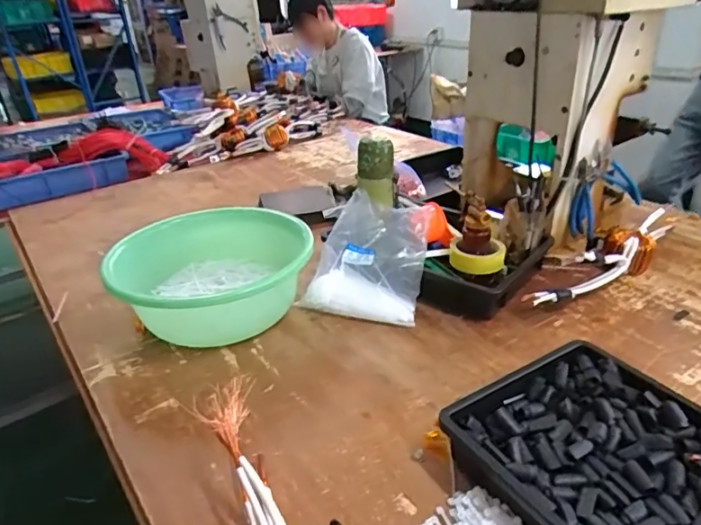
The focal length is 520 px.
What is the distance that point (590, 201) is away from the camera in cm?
94.5

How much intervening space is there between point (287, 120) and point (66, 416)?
1155 millimetres

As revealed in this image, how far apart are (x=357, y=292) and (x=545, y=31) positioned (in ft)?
1.70

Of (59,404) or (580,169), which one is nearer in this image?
(580,169)

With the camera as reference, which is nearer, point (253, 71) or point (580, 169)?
point (580, 169)

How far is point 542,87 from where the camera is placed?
0.87 m

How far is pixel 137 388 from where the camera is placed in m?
0.70

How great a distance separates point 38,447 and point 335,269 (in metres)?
1.20

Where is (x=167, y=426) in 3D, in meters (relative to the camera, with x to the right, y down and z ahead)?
(-0.229, 0.206, 0.658)

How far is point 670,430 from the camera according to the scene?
53.6 centimetres

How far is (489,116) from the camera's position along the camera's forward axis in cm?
102.4

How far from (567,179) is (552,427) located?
1.640 ft

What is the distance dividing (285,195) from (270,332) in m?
0.57

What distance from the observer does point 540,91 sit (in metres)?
0.87

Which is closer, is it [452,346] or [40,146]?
[452,346]

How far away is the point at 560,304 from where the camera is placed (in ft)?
2.72

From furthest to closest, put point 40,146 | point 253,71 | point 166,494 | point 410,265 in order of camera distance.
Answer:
point 253,71, point 40,146, point 410,265, point 166,494

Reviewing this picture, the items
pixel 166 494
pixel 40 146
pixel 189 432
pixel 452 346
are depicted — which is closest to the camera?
pixel 166 494

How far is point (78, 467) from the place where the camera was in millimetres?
1487

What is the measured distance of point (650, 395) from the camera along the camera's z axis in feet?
1.87

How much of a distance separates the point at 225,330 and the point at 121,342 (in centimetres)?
17.0

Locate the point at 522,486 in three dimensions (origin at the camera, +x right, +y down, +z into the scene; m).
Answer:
(0.169, 0.220, 0.501)

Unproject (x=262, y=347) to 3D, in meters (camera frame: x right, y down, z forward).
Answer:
(-0.133, 0.129, 0.791)
